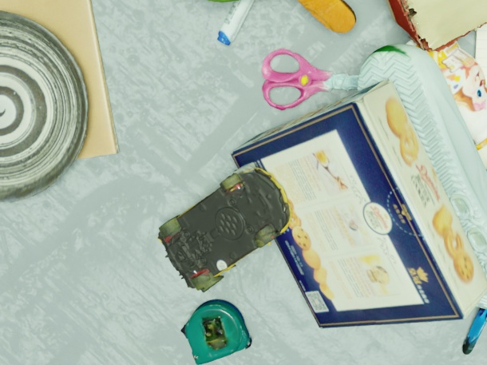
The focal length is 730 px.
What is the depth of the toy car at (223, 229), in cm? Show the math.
Endpoints: (173, 265), (281, 188)
Actual size ≈ 11.7 cm
Size in the image = √((281 − 173)² + (265 − 188)²) = 133 px
Depth = focal length × actual size / size in the image = 730 × 11.7 / 133 = 64.2 cm
